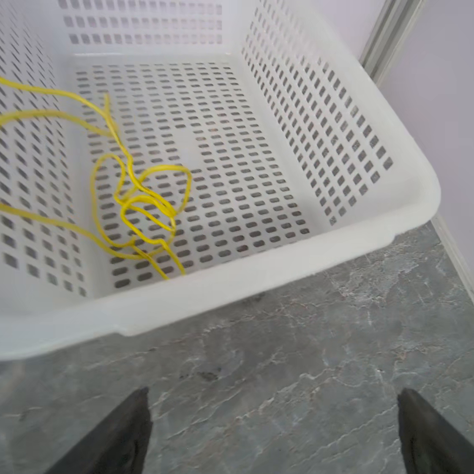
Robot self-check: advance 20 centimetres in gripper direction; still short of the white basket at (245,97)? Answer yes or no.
yes
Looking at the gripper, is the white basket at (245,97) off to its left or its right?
left
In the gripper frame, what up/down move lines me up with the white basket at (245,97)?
8.0 centimetres up
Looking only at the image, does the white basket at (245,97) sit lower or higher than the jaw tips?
higher
